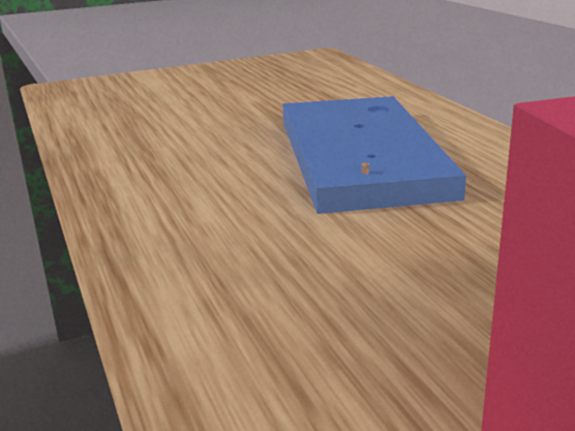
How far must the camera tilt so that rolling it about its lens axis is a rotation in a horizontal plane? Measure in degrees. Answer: 63
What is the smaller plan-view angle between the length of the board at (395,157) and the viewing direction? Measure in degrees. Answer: 6
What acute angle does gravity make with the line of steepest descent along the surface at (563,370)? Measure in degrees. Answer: 0
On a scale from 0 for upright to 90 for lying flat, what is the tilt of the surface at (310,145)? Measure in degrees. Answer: 90
